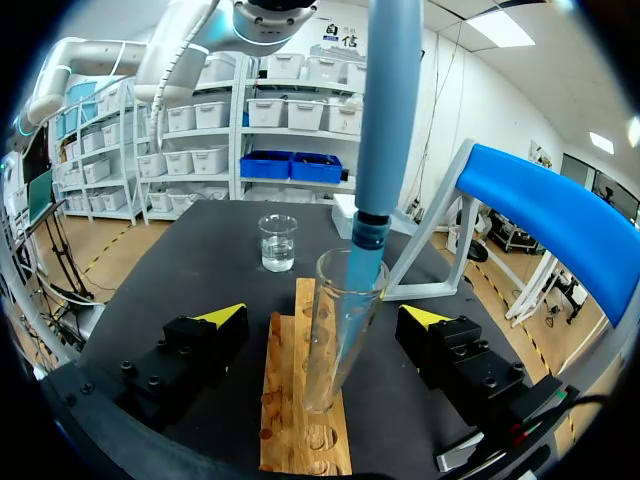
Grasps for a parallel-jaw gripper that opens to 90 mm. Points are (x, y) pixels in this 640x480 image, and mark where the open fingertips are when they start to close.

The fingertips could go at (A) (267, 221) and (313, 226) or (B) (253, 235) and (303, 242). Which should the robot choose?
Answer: B

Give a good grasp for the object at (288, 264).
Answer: [[253, 238], [302, 238]]

